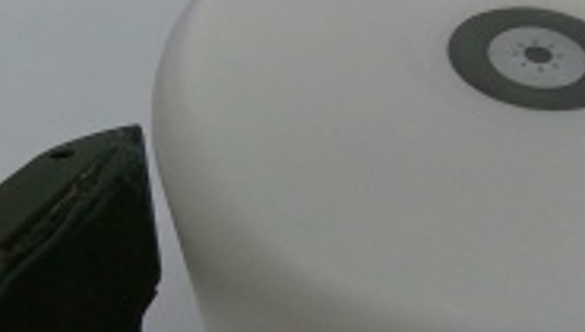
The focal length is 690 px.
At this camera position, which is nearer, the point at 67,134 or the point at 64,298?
the point at 64,298

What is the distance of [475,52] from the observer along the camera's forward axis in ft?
0.218

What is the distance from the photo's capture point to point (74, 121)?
0.256 metres

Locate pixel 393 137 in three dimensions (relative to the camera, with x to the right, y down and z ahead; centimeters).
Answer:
(0.9, -0.3, 6.0)

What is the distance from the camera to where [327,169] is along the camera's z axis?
0.190 ft

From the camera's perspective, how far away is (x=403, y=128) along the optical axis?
60 millimetres

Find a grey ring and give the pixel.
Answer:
[539, 58]

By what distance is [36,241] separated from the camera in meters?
0.074

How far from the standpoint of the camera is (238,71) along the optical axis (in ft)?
0.220

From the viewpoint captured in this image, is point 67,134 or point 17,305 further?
point 67,134

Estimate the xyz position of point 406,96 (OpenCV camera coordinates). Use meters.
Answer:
(0.011, -0.006, 0.063)

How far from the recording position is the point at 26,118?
26.0 cm

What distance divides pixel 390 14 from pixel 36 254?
0.141 ft

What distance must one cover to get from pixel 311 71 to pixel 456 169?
1.8cm

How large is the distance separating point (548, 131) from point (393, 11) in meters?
0.022

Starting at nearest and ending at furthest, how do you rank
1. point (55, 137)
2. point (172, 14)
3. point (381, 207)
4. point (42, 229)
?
point (381, 207) → point (42, 229) → point (55, 137) → point (172, 14)

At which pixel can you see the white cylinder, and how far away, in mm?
(535, 222), 52 mm

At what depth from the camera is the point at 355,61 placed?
6.7 cm

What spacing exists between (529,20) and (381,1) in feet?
0.053
